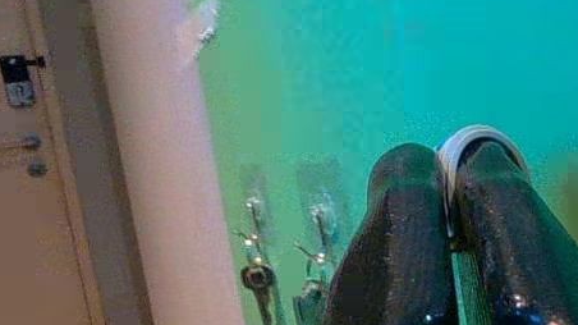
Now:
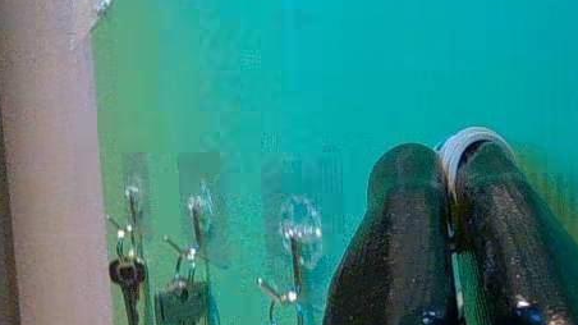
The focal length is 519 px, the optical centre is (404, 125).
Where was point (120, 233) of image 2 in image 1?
[248, 242]
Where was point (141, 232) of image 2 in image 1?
[265, 239]
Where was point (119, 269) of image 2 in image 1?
[250, 275]
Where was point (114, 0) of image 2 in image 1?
[217, 28]
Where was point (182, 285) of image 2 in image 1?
[315, 287]
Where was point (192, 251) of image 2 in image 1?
[320, 255]
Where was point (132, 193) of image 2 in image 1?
[253, 205]
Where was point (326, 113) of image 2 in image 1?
[448, 118]
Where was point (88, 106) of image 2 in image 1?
[201, 127]
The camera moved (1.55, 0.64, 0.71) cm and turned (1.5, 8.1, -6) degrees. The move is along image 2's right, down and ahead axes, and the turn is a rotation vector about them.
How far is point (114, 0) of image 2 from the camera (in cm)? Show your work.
Match in image 1: (217, 28)
Lens distortion: small
Without the rotation = (217, 28) rotated by (-1.5, -8.1, 6) degrees = (142, 12)
Shift in x = 142 - 114 = 28 px
Pixels from centre = 142 - 404 = -262 px
Depth = (focal length × move right - pixels from centre × move ahead) / shift = (519 × 1.55 - (-262) × 0.71) / 28 = (804.45 - (-186.02)) / 28 = 990.47 / 28 = 35.4 cm
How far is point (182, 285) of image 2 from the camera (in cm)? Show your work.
Match in image 1: (315, 287)
Lens distortion: small
Without the rotation = (315, 287) rotated by (-1.5, -8.1, 6) degrees = (218, 294)
Shift in x = 218 - 182 = 36 px
Pixels from centre = 218 - 404 = -186 px
Depth = (focal length × move right - pixels from centre × move ahead) / shift = (519 × 1.55 - (-186) × 0.71) / 36 = (804.45 - (-132.06)) / 36 = 936.51 / 36 = 26.0 cm
